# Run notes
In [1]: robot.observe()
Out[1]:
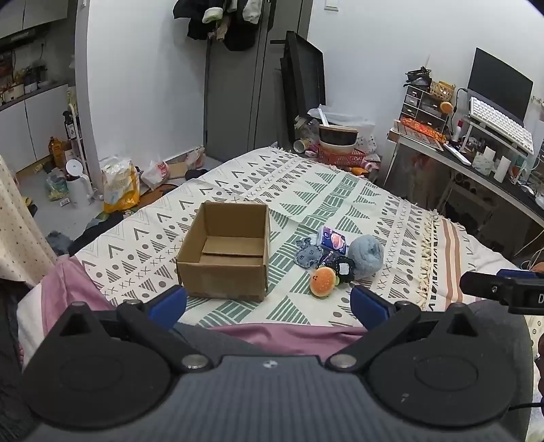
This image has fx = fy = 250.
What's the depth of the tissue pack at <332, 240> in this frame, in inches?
21.8 in
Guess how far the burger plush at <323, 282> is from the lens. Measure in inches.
18.3 in
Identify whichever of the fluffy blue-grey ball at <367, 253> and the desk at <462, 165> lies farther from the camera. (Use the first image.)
the desk
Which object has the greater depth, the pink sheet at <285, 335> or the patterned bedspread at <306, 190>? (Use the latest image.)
the patterned bedspread
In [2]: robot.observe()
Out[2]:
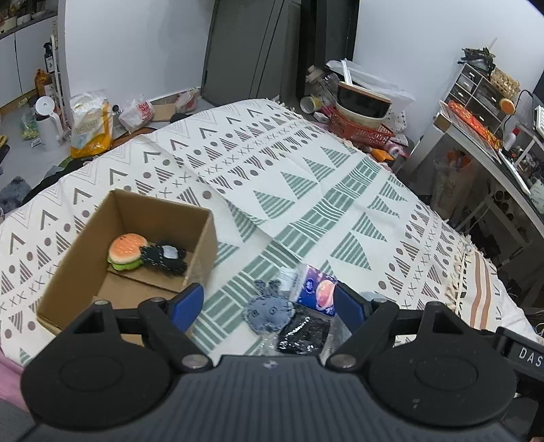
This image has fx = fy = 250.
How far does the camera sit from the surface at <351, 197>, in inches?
19.4 in
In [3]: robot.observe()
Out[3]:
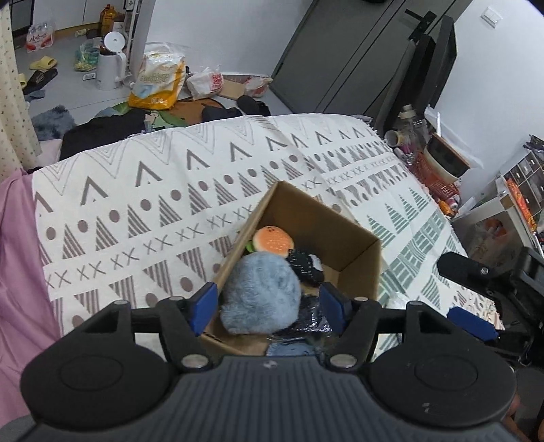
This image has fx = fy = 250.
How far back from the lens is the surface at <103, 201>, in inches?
10.9 in
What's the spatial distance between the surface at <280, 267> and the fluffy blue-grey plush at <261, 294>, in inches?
1.7 in
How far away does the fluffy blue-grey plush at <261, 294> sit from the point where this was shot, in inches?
8.6 in
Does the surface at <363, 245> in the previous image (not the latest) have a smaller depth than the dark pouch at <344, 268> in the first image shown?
yes
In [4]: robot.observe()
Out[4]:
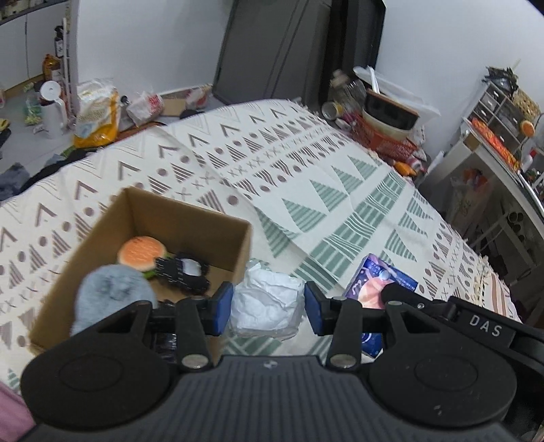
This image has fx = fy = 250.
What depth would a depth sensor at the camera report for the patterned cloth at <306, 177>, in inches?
18.4 in
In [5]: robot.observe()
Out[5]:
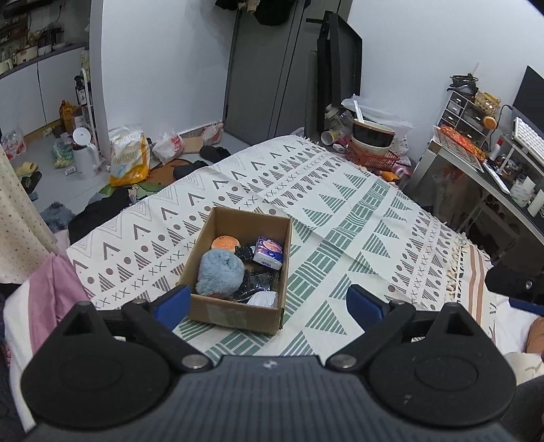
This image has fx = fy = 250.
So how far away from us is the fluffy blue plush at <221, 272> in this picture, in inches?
15.0 in
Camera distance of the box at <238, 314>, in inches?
13.3 in
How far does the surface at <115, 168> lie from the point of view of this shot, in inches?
44.8 in
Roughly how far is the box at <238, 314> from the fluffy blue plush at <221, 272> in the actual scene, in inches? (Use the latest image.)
2.9 in
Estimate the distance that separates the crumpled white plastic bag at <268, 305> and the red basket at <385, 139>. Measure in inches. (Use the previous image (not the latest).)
23.7 in
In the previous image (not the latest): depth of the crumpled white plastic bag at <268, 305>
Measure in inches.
5.2 in
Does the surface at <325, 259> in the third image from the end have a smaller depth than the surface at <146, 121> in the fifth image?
yes
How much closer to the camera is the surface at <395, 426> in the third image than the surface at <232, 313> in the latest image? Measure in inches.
12.0 in
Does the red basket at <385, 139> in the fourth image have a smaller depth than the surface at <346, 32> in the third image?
yes
